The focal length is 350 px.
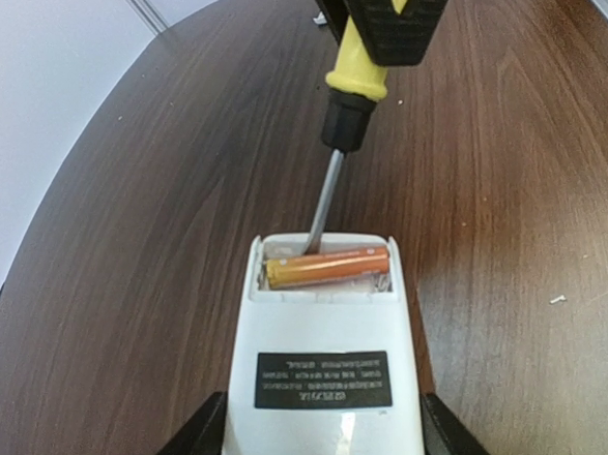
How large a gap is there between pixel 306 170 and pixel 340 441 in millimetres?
145

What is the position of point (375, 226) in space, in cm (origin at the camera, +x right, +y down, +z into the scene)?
(3.2, 0.0, 15.3)

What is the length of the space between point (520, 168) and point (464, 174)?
0.027 m

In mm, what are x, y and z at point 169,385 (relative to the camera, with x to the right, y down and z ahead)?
(-71, 81, 159)

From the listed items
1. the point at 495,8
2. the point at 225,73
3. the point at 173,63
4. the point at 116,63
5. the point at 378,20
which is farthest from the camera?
the point at 116,63

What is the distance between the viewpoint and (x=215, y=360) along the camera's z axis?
155 millimetres

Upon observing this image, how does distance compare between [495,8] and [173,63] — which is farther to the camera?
[173,63]

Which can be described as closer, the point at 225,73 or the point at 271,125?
the point at 271,125

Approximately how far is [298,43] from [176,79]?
186mm

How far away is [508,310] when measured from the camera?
4.28 inches

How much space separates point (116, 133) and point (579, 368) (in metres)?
0.488

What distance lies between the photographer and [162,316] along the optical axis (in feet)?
0.613

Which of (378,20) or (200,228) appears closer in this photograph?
(378,20)

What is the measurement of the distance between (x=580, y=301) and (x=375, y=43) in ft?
0.366

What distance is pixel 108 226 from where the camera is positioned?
27.5 centimetres

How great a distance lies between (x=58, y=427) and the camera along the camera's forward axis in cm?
18.4

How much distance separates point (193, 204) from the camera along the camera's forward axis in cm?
22.7

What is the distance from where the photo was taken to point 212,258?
0.191 m

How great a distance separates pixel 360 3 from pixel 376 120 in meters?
0.115

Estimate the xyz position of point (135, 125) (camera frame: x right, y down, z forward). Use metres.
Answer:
(-0.202, -0.121, 0.372)

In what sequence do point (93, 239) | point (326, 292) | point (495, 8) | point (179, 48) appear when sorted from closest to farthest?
point (326, 292) < point (495, 8) < point (93, 239) < point (179, 48)

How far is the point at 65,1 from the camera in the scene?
0.474m

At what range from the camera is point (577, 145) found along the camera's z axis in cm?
12.4
